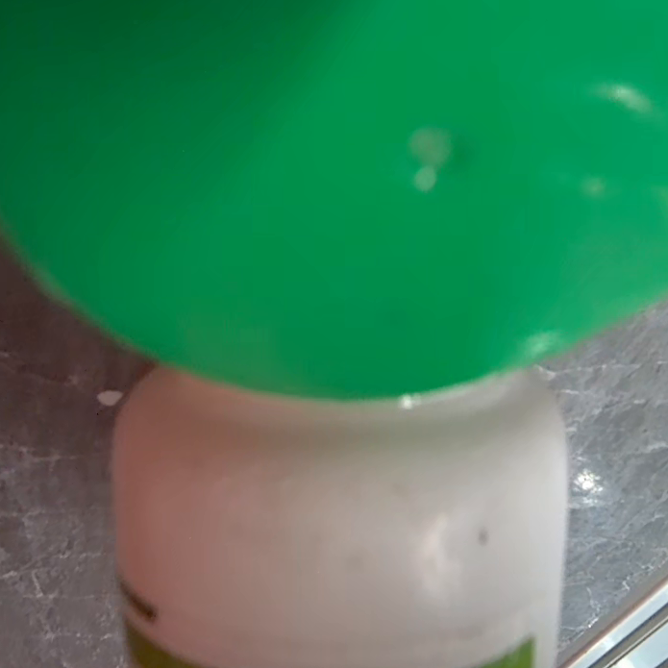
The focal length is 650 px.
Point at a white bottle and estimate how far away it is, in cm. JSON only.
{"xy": [341, 542], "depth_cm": 5.4}
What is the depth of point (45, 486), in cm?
14.6
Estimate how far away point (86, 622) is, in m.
0.18
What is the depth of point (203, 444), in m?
0.06
